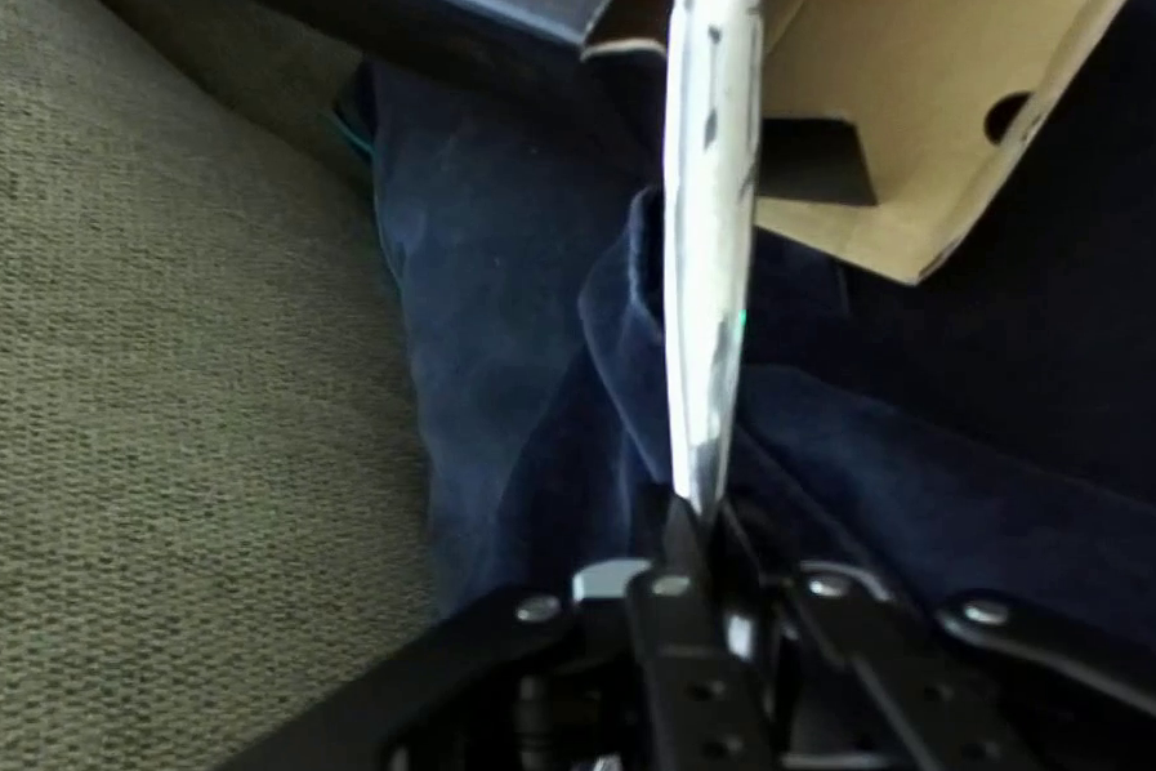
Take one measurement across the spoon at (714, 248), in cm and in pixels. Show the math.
Real size ≈ 1.4 cm
Opposite edges: (664, 247), (753, 250)
Size in pixels = √((753 − 664)² + (250 − 247)²) = 89 px
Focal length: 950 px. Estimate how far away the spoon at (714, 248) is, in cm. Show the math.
Distance = focal length × real size ÷ size in pixels = 950 × 1.4 ÷ 89 = 14.9 cm
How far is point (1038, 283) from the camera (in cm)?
20.2
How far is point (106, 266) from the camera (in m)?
0.277
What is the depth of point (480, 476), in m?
0.260
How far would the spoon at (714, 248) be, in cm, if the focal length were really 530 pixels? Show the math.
Distance = focal length × real size ÷ size in pixels = 530 × 1.4 ÷ 89 = 8.3 cm
